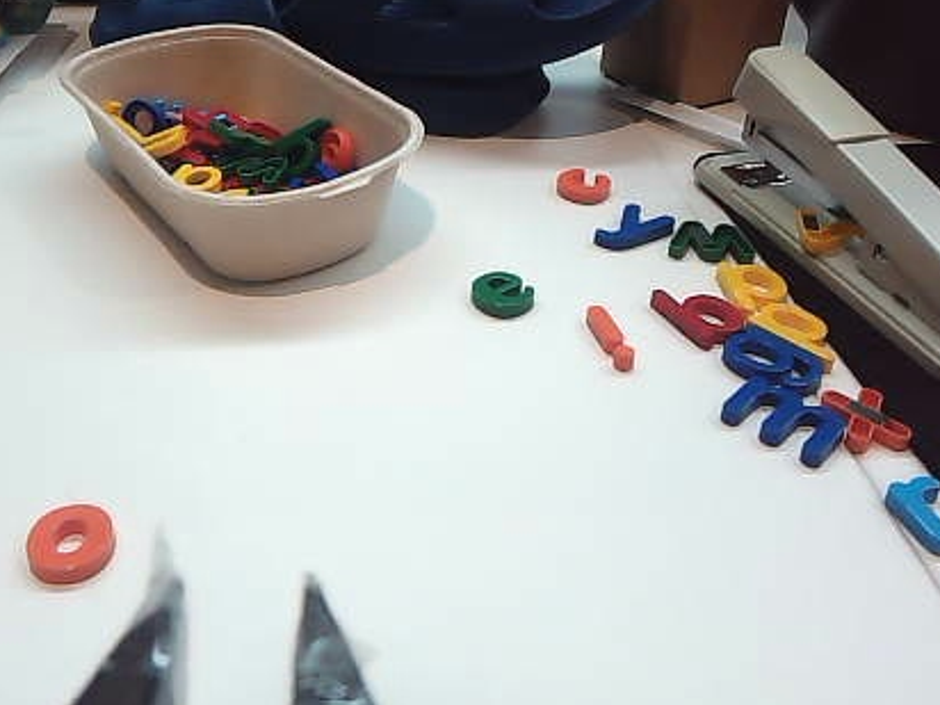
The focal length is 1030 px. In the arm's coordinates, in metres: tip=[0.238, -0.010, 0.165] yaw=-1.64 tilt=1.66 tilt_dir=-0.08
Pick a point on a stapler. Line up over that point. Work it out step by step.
Stapler: at (879, 201)
Where the gripper would land: below the picture
Gap right in the picture ~ 0.199 m
Gap up in the picture ~ 0.272 m
Picture right, in the arm's axes = (cos(yaw), sin(yaw)) = (cos(-1.64), sin(-1.64)) = (-0.069, -0.998)
Picture up, in the arm's axes = (-sin(yaw), cos(yaw)) = (0.998, -0.069)
Move = gap right * picture right + gap up * picture up = 0.199 * (-0.069, -0.998) + 0.272 * (0.998, -0.069) = (0.258, -0.217) m
New position = tip + move = (0.238, -0.010) + (0.258, -0.217) = (0.496, -0.227) m
Distance to move = sqrt(0.258**2 + (-0.217)**2) = 0.337 m
Already lined up (within 0.02 m)? 0.337 >= 0.02, so no
